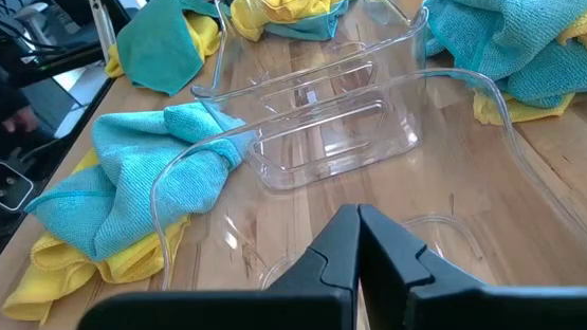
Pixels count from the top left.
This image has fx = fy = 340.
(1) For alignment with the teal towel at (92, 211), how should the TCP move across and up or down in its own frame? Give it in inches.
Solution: Left by 7.6 in and down by 2.9 in.
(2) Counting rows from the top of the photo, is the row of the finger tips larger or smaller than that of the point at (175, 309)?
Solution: Smaller.
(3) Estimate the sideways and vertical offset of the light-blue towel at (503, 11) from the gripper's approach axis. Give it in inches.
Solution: Right by 4.3 in and up by 2.7 in.
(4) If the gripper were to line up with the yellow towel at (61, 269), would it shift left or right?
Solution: Left.
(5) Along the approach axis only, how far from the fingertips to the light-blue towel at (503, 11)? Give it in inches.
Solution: 6.2 in.
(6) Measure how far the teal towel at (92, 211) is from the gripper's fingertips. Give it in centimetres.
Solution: 24.8 cm.
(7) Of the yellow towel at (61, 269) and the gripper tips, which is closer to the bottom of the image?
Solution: The yellow towel at (61, 269).
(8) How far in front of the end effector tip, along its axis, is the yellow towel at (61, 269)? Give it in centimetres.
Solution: 11.7 cm.
